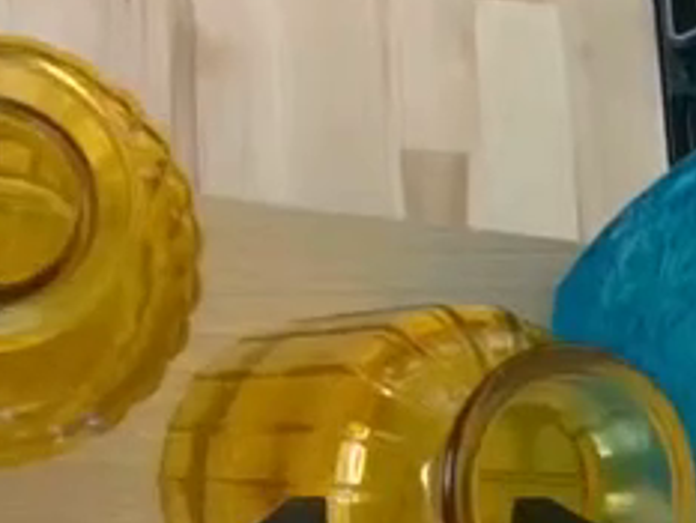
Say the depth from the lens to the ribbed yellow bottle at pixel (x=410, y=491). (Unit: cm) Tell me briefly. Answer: Looks like 11.2 cm.
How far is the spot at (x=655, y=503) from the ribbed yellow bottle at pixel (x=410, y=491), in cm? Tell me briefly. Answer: They're about 3.4 cm apart.
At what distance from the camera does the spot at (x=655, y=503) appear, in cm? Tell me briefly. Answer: Roughly 12.2 cm.
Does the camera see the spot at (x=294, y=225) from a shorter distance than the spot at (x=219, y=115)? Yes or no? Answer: yes
